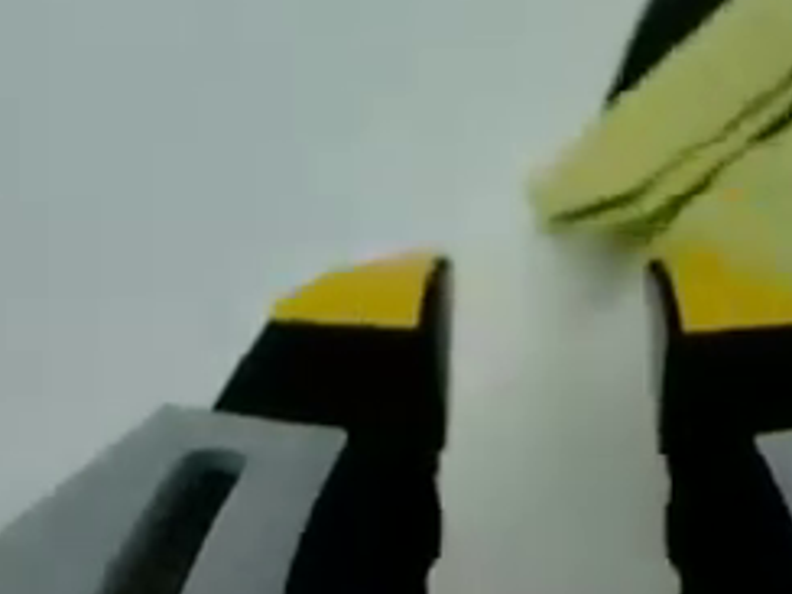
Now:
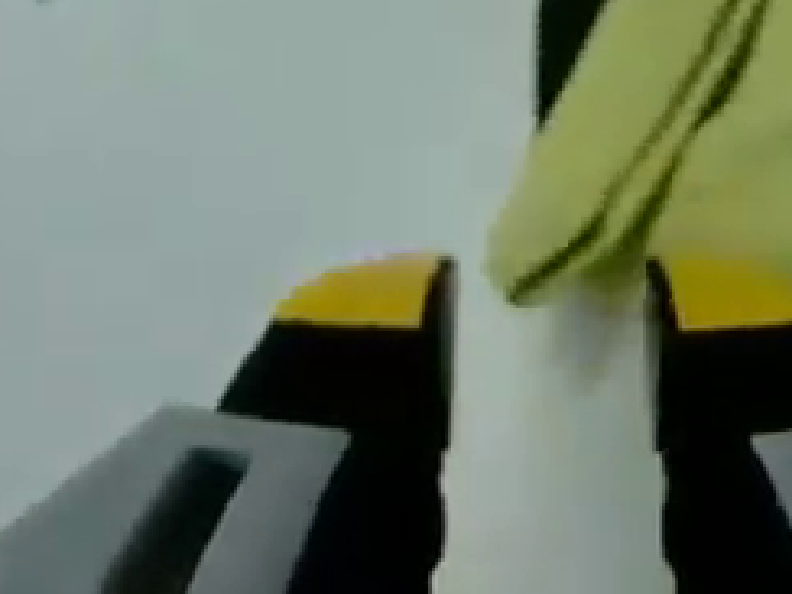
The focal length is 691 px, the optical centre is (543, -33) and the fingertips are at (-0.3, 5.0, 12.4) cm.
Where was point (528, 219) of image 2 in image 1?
[577, 173]
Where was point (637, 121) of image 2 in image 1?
[699, 126]
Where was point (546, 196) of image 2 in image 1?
[600, 157]
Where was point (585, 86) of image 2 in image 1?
[663, 81]
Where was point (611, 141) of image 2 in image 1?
[673, 133]
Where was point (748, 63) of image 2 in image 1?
out of view
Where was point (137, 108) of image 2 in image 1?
out of view
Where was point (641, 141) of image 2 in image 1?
[695, 143]
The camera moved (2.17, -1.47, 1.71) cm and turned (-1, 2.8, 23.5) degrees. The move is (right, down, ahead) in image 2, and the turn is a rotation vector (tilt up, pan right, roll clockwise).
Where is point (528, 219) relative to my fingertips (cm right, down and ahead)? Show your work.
In image 1: (577, 173)
Lens distortion: small
Without the rotation = (577, 173) rotated by (1, -2.8, -23.5) degrees = (620, 136)
Parallax in x = 620 - 528 = 92 px
Pixels from centre = 620 - 543 = 77 px
Depth = (focal length * move right - pixels from centre * move ahead) / parallax = (691 * 2.17 - 77 * 1.71) / 92 = (1499.47 - 131.67) / 92 = 1367.8 / 92 = 14.9 cm
Right of the camera ≈ -0.3 cm
Down from the camera ≈ 5.7 cm
Offset = (right, down, depth) - fingertips = (-0.3, 5.7, 14.9) - (-0.3, 5.0, 12.4) = (0.0, 0.7, 2.5) cm
Would closing now pinch that exact spot? no
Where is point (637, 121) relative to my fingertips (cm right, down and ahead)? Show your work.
In image 1: (699, 126)
Lens distortion: small
Without the rotation = (699, 126) rotated by (1, -2.8, -23.5) degrees = (711, 45)
Parallax in y = 45 - 121 = -76 px
Pixels from centre = 45 - (-33) = 78 px
Depth = (focal length * move down - pixels from centre * move ahead) / parallax = (691 * (-1.47) - 78 * 1.71) / (-76) = (-1015.77 - 133.38) / (-76) = -1149.15 / (-76) = 15.1 cm
Right of the camera = (x - centre x) * depth / focal length = (637 - 543) * 15.1 / 691 = 2.1 cm
Down from the camera = (y - centre y) * depth / focal length = (121 - (-33)) * 15.1 / 691 = 3.4 cm
Offset = (right, down, depth) - fingertips = (2.1, 3.4, 15.1) - (-0.3, 5.0, 12.4) = (2.4, -1.6, 2.7) cm
Would closing now pinch that exact spot? no
